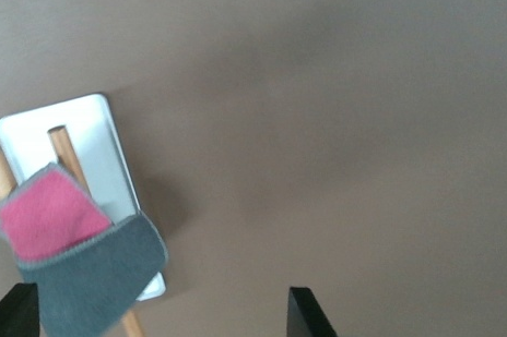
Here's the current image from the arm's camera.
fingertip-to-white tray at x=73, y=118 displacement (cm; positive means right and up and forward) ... [-10.2, 7.2, 24.4]
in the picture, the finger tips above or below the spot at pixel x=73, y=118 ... below
